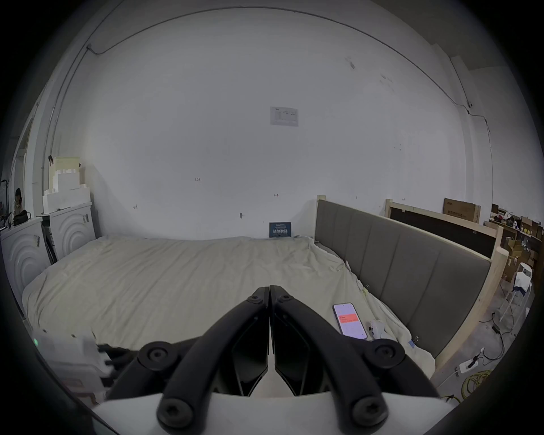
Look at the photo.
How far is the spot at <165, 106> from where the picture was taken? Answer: Approx. 932 millimeters.
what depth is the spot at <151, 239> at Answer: Approx. 1068 millimeters.
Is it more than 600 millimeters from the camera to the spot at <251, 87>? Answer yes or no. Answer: Yes.
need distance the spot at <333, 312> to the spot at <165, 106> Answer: Approx. 1735 millimeters.
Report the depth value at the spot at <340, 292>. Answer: Approx. 551 millimeters.
